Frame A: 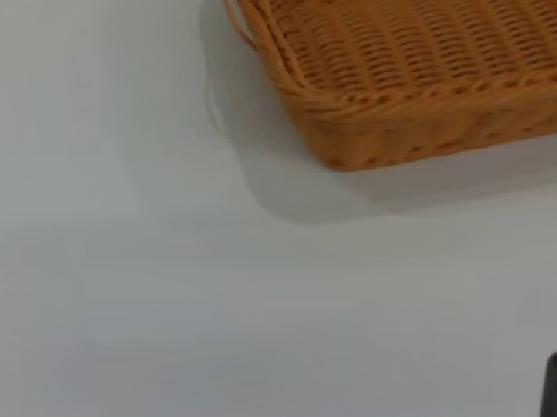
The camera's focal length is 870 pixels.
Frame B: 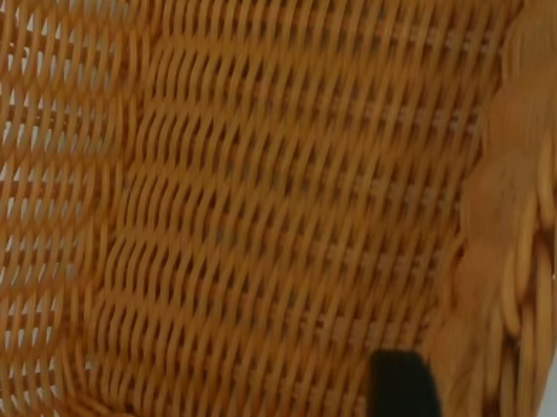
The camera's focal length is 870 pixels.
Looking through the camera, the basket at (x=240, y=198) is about 30 cm away.
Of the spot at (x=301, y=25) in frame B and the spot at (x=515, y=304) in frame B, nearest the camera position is the spot at (x=515, y=304) in frame B.
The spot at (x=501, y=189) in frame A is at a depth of 49 cm.
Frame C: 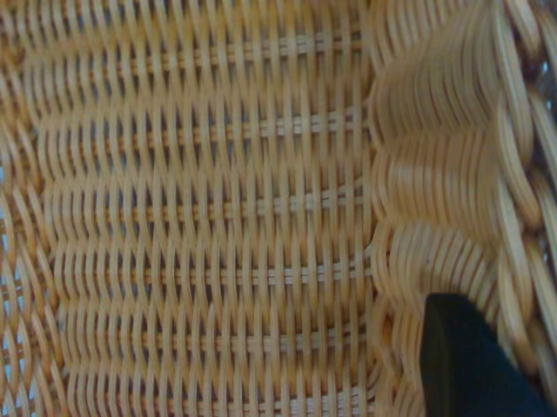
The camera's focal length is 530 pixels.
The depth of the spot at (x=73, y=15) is 20 cm.
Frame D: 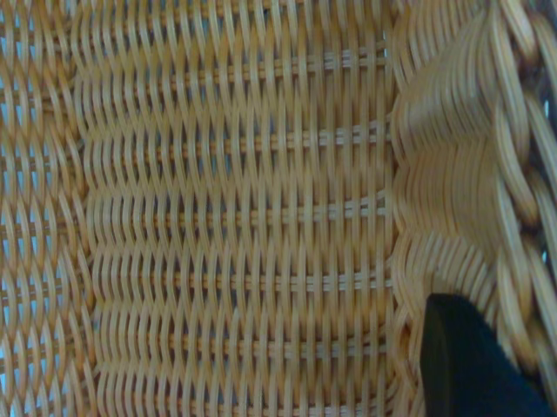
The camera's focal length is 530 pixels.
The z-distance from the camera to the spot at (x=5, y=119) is 22 cm.
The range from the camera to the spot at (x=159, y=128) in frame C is 20 cm.
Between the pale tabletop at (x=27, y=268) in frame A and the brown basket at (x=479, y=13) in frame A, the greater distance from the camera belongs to the brown basket.
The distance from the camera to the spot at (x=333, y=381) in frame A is 43 cm.
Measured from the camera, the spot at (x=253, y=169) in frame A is 50 cm away.
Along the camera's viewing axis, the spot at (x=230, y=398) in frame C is 20 cm out.
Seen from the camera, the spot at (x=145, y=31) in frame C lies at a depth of 20 cm.
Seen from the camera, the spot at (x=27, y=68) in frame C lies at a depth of 21 cm.
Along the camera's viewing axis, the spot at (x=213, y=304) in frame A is 45 cm out.
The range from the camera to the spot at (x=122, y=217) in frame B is 32 cm.
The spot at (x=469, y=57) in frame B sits 27 cm from the camera.
